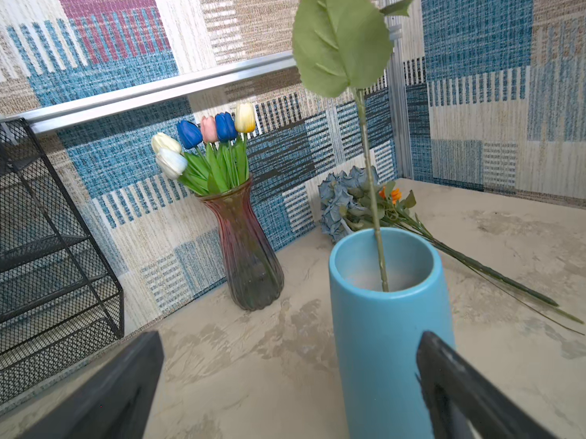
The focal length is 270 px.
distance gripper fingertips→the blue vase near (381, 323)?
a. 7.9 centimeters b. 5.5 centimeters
a. 7.9 centimeters
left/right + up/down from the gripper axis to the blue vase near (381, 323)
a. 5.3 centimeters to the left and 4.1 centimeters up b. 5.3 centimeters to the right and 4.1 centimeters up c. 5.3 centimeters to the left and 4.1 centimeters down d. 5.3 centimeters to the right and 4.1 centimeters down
d. 5.3 centimeters to the right and 4.1 centimeters down
